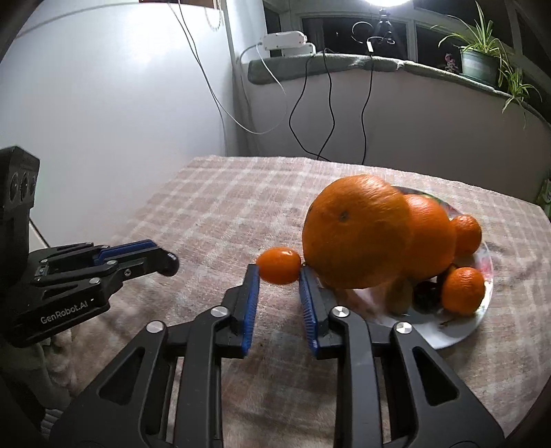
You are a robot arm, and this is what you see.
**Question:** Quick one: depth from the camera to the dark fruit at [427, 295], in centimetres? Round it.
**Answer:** That's 13 centimetres.

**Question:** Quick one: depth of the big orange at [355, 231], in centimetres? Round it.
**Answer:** That's 11 centimetres.

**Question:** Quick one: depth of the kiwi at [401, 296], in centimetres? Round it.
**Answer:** That's 13 centimetres.

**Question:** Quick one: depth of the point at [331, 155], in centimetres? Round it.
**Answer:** That's 59 centimetres.

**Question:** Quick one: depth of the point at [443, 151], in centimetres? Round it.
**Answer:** That's 45 centimetres.

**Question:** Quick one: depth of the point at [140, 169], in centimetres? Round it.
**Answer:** That's 33 centimetres.

